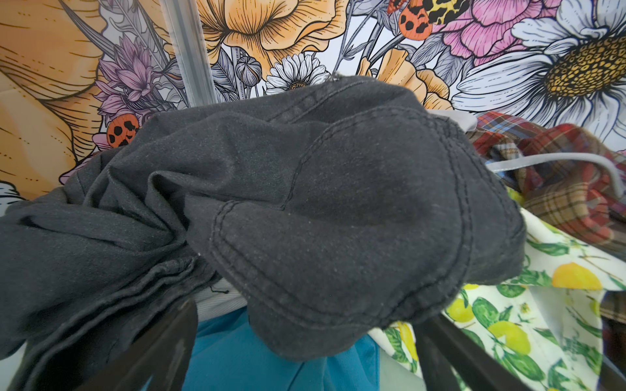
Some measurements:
Which half of the photo could you skip when looking for the part of the plaid cloth @ (566, 189), left or right?
left
With pixel columns counted from the left edge, is the plaid cloth @ (566, 189)'s column minus the centre column negative or positive?
positive
